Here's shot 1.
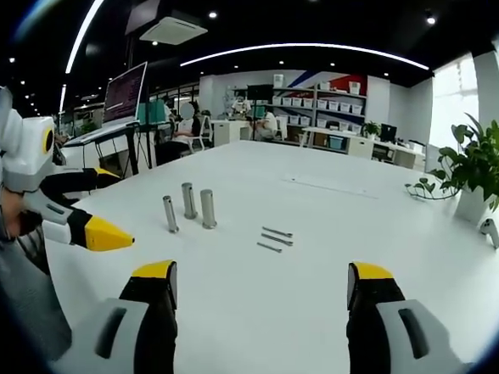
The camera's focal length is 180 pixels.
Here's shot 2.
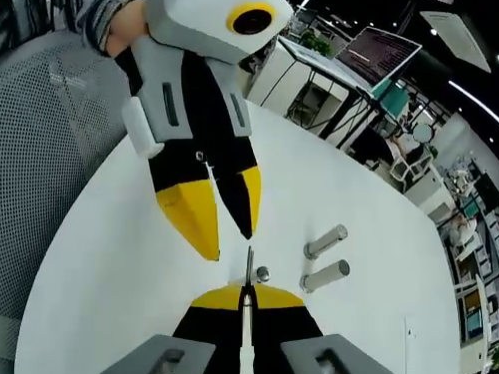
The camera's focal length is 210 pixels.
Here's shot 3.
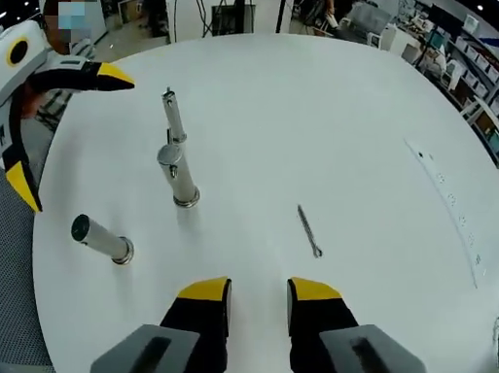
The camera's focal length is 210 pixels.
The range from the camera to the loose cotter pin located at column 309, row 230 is 18.1 centimeters.
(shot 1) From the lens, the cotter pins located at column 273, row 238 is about 27.2 centimeters away.
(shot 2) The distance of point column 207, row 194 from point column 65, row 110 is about 21.0 centimeters.
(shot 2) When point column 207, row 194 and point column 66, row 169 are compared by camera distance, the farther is point column 66, row 169.
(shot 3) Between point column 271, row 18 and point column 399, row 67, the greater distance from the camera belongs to point column 271, row 18.
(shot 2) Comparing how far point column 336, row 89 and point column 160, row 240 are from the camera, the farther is point column 336, row 89.
